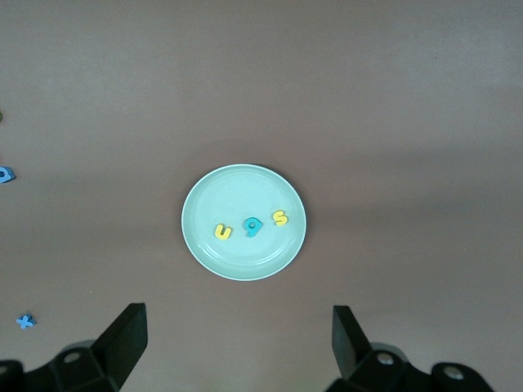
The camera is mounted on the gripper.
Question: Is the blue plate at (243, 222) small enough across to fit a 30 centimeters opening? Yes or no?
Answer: yes

